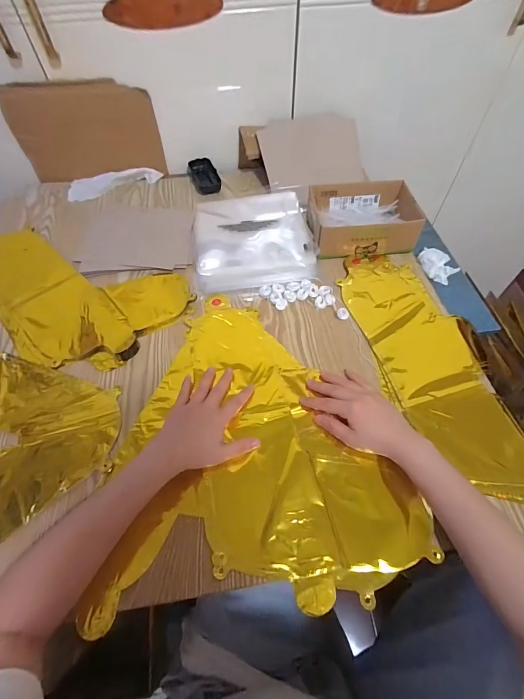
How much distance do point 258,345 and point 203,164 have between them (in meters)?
0.50

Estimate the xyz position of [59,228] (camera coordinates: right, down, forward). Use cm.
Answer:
(-40.8, -24.3, 68.0)

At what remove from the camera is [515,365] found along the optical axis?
636mm

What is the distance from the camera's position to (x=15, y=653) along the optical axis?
0.921 ft

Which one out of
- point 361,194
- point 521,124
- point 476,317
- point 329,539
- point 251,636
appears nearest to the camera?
point 329,539

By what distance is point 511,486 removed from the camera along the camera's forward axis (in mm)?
407

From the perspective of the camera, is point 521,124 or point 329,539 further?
point 521,124

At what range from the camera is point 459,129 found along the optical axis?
2.715 ft

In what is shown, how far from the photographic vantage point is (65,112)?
0.68m

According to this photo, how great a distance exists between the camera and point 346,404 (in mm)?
429

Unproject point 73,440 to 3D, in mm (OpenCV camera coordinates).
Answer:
(-248, 120, 445)

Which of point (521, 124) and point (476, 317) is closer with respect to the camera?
point (476, 317)

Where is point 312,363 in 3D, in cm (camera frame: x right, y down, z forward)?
(7.6, 2.1, 50.7)

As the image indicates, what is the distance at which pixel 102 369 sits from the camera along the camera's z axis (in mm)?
504

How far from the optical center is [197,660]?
460mm

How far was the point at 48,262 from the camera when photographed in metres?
0.61

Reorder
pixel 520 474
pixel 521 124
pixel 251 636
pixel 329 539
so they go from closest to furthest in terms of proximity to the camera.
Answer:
pixel 329 539 → pixel 520 474 → pixel 251 636 → pixel 521 124

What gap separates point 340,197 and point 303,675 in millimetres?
771

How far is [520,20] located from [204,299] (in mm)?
815

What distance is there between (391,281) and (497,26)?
23.39 inches

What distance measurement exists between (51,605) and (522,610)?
1.389 ft

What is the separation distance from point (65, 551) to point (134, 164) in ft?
2.57

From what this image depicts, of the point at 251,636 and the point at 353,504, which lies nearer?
the point at 353,504
